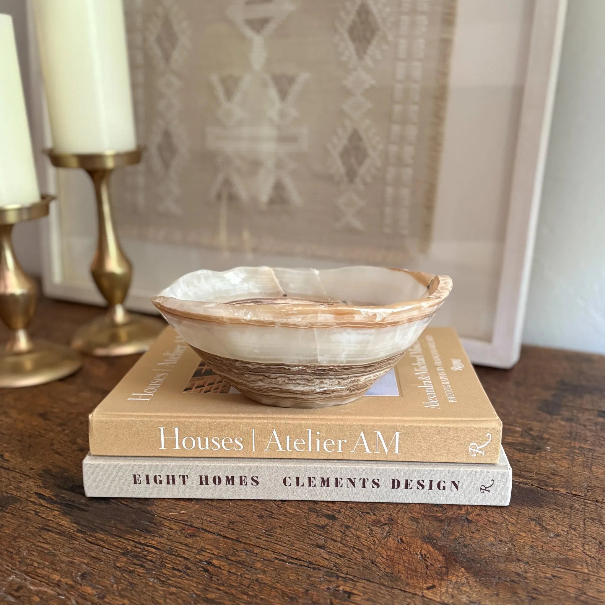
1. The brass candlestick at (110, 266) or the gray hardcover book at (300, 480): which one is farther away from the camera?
The brass candlestick is the farther one.
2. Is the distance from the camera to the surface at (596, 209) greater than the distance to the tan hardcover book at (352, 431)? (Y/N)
Y
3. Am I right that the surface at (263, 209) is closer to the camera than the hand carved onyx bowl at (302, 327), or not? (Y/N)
N
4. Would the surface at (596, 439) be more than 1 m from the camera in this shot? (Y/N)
N
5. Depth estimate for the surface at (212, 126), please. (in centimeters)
It's roughly 104.1 cm from the lens.
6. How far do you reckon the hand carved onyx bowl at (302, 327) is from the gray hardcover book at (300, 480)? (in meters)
My estimate is 0.127 m.
